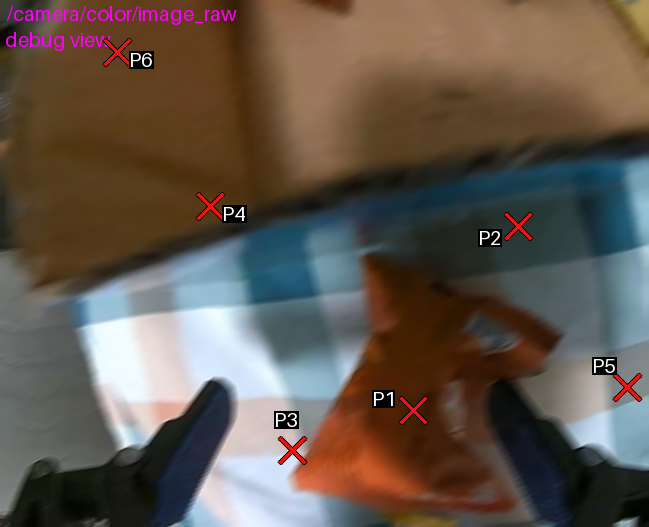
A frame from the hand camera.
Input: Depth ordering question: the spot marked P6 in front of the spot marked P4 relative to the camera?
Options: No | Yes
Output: Yes
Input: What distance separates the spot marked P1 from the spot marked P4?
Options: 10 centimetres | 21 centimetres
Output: 10 centimetres
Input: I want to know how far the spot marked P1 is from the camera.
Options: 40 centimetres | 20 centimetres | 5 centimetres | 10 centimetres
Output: 10 centimetres
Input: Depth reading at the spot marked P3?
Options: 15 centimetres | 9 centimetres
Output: 15 centimetres
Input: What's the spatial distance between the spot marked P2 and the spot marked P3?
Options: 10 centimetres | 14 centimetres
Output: 14 centimetres
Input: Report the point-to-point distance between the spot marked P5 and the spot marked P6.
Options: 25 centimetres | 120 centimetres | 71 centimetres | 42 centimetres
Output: 25 centimetres
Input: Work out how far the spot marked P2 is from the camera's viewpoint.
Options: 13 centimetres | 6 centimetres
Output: 13 centimetres
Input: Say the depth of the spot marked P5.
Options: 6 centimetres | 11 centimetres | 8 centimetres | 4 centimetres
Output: 11 centimetres
